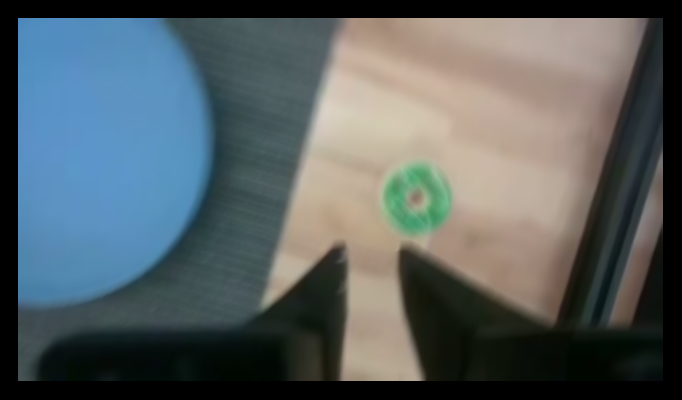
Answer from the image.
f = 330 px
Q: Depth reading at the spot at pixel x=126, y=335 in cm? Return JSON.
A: {"answer_cm": 4}
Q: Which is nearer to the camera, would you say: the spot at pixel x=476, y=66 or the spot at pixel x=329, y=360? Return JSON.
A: {"answer": "spot at pixel x=329, y=360"}
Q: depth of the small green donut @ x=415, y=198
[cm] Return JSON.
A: {"answer_cm": 23}
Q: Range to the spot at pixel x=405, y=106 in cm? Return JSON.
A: {"answer_cm": 23}
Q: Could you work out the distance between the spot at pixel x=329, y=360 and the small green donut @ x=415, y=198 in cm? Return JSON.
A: {"answer_cm": 18}
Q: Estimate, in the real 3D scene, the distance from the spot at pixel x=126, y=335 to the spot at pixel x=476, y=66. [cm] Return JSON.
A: {"answer_cm": 25}
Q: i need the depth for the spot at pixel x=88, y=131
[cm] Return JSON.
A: {"answer_cm": 21}
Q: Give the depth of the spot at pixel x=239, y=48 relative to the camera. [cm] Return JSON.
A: {"answer_cm": 22}
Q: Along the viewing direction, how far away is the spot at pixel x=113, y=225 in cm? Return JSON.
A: {"answer_cm": 21}
